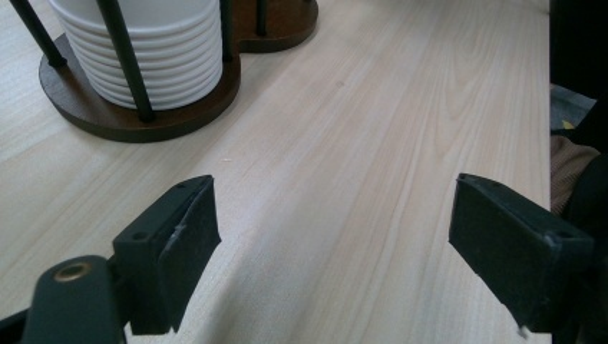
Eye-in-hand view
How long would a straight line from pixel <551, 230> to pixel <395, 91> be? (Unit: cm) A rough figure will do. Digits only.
18
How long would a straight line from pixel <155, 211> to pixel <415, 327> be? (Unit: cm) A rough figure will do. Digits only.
12
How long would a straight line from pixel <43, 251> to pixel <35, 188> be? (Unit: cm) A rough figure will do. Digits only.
3
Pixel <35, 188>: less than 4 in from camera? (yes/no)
No.
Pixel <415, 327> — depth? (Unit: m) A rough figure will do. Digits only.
0.14
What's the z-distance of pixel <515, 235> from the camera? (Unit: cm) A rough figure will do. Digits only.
7
